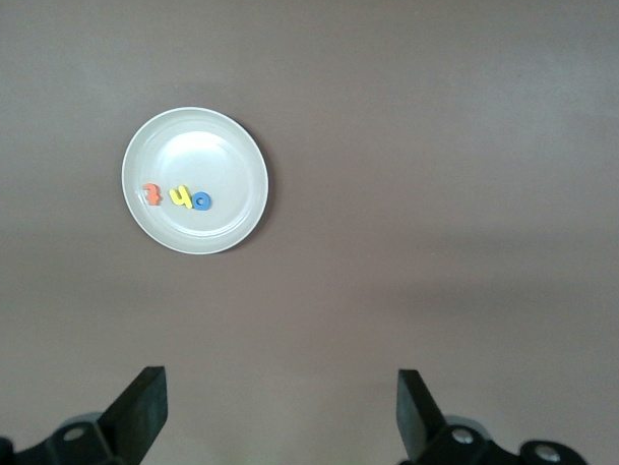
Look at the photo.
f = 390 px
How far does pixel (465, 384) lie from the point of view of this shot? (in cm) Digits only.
61.9

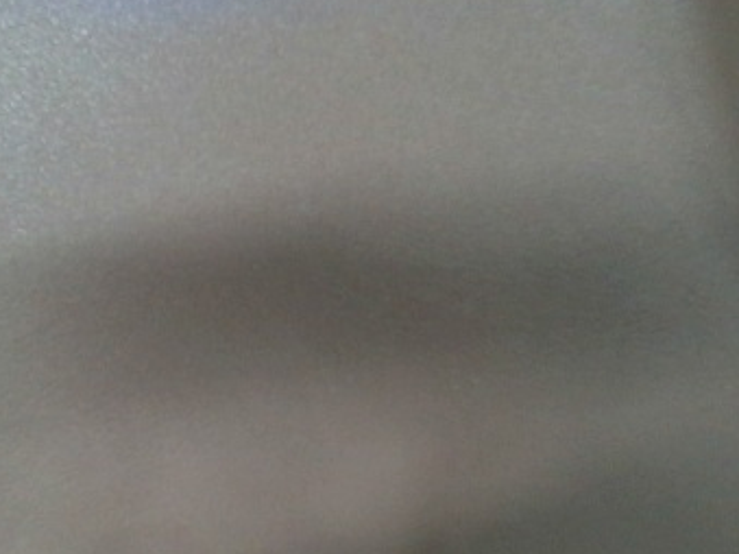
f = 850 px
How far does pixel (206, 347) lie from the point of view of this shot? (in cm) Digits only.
13.9

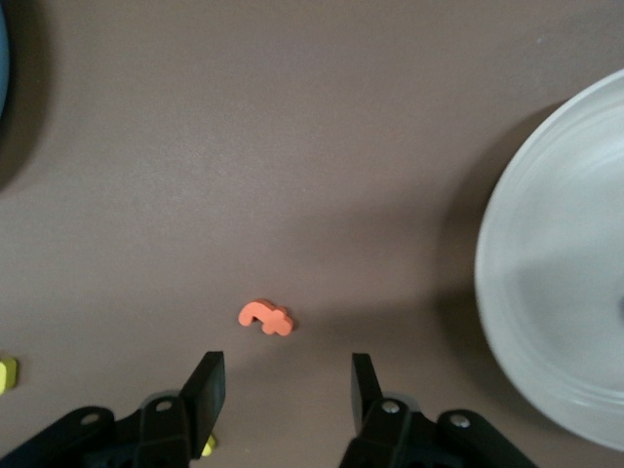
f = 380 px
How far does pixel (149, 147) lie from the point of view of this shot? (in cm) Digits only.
22.2

